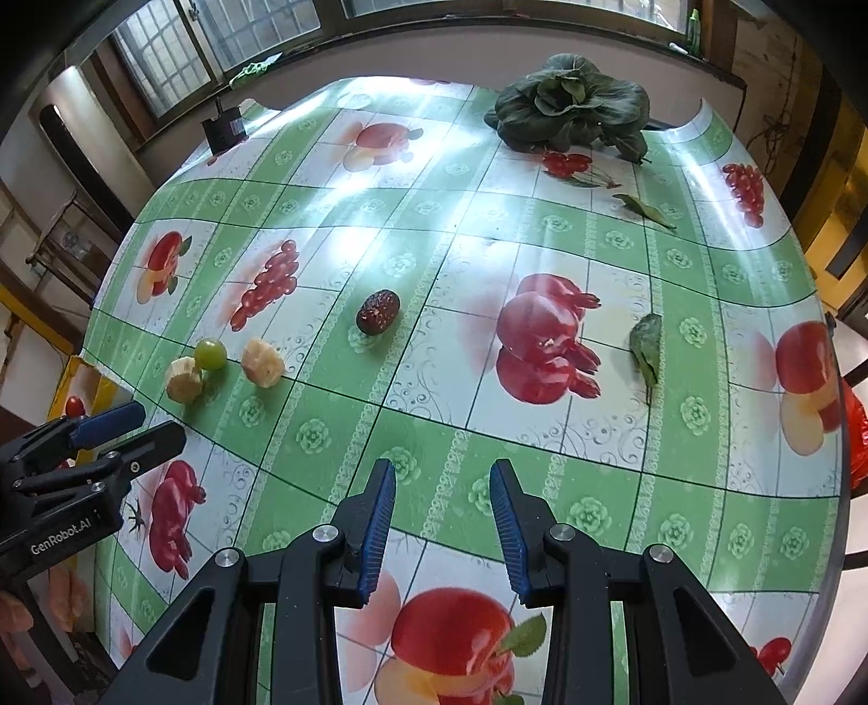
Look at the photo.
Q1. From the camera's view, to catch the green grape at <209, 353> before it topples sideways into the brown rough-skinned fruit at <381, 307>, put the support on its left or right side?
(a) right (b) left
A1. a

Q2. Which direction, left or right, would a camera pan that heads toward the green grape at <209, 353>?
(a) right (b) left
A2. b

